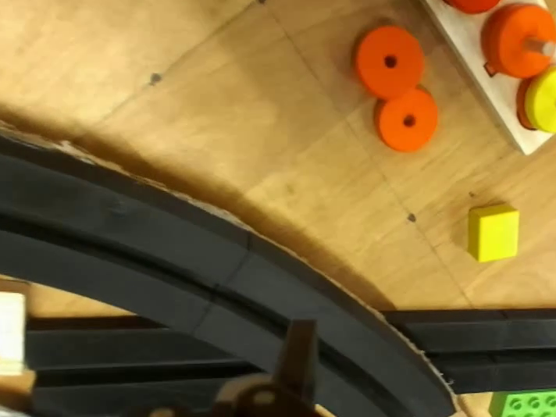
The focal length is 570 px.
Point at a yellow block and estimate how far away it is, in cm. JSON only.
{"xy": [494, 233], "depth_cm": 37.0}
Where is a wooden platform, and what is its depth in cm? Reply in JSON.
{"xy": [505, 98], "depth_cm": 33.3}
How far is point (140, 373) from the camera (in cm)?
35.3
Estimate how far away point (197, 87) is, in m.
0.30
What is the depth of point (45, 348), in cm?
32.3
